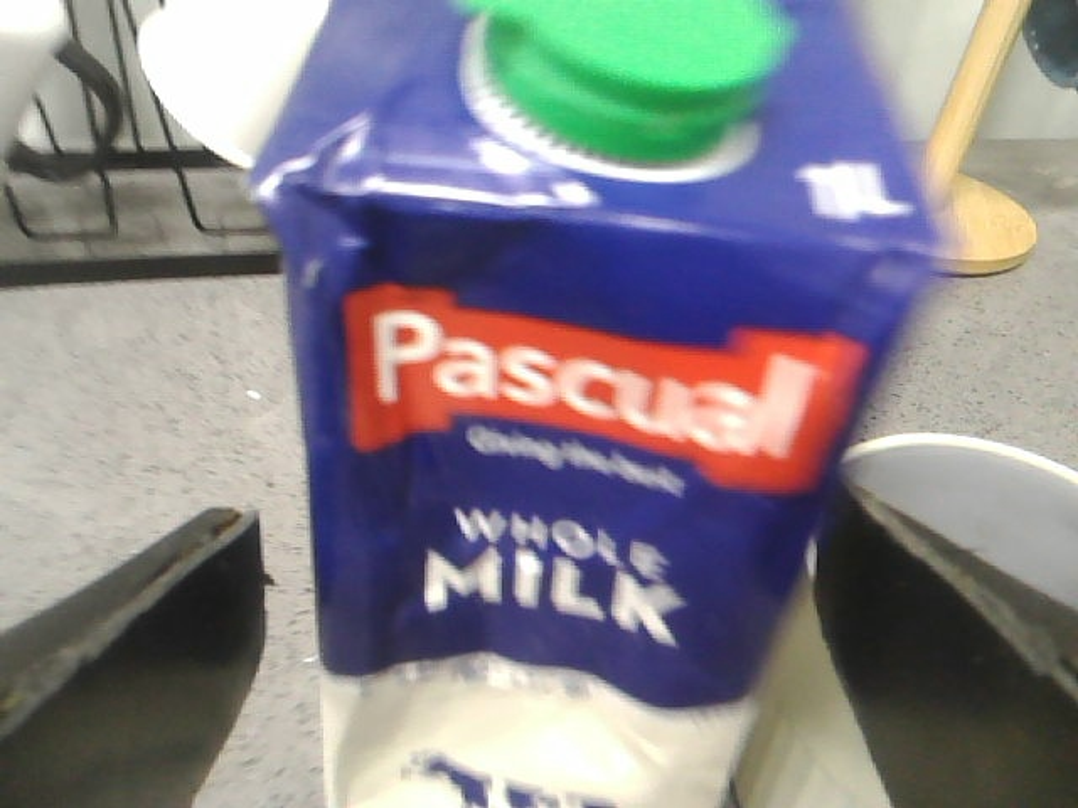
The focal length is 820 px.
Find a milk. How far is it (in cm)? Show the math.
Location: (590, 473)
Opposite edges: (302, 404), (864, 404)
Span in the image = 864 - 302 = 562 px
Physical span ~ 6.4 cm
Depth = focal length * physical span / span in the image = 820 * 6.4 / 562 = 9.3 cm
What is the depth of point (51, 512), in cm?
29.2
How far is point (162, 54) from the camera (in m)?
0.35
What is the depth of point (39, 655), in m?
0.07
